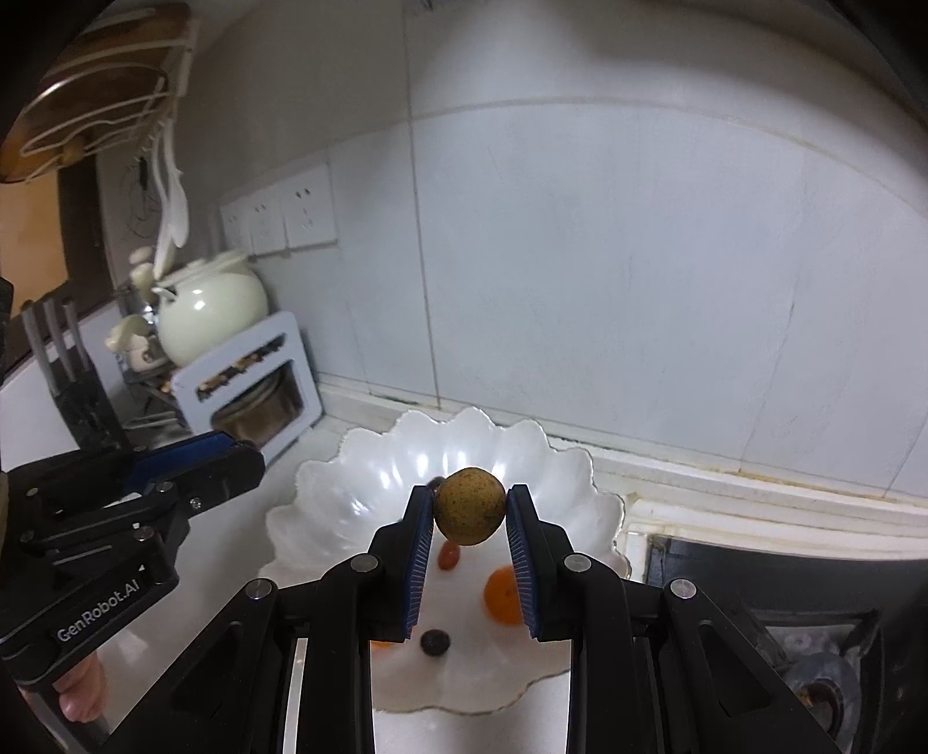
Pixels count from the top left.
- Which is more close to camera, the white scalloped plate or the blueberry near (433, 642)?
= blueberry
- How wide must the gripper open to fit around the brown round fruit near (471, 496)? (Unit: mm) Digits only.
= 27
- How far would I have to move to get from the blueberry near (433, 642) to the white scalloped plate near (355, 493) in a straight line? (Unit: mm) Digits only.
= 164
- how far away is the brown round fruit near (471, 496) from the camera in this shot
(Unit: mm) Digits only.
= 117
